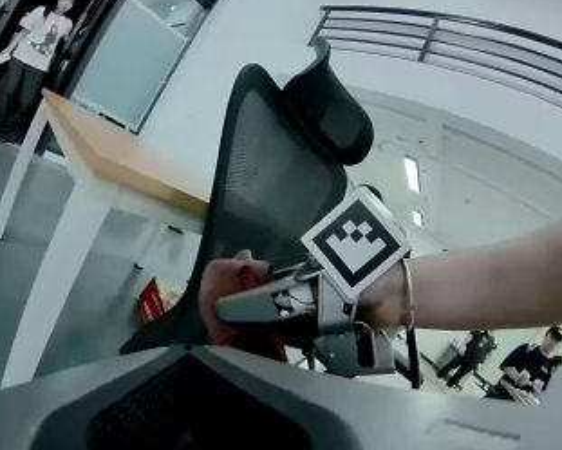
Q1. Hey, which is nearer the camera, the spot at pixel column 181, row 40 or the spot at pixel column 71, row 355?
a: the spot at pixel column 181, row 40 b: the spot at pixel column 71, row 355
A1. b

Q2. Hey, which is nearer the camera, the spot at pixel column 306, row 49 or the spot at pixel column 215, row 22?
a: the spot at pixel column 306, row 49 b: the spot at pixel column 215, row 22
A2. b

Q3. Taking 2 meters as the threshold, is the spot at pixel column 418, row 82 beyond it from the camera?
a: Yes b: No
A3. a

Q4. So how far is the spot at pixel column 224, row 49 from the spot at pixel column 418, row 82?
a: 0.5 meters b: 1.3 meters c: 0.8 meters d: 2.0 meters
A4. d

Q5. Give the depth of the spot at pixel column 380, row 56 relative to the camera.
a: 1.3 meters b: 2.8 meters
A5. b

Q6. Camera-to-spot at pixel column 224, row 49 range?
a: 2.7 meters b: 4.0 meters c: 1.8 meters
A6. a

Q7. Using depth, how far is the spot at pixel column 71, row 355 from the spot at pixel column 215, row 22?
a: 4.5 meters b: 9.2 meters c: 6.5 meters d: 3.2 meters
A7. d

